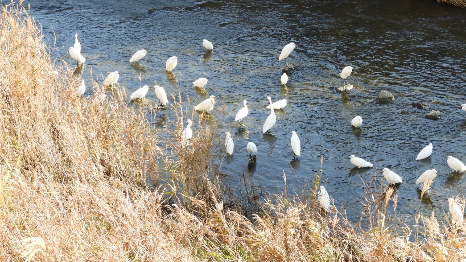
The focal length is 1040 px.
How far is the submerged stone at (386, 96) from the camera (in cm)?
1296.1
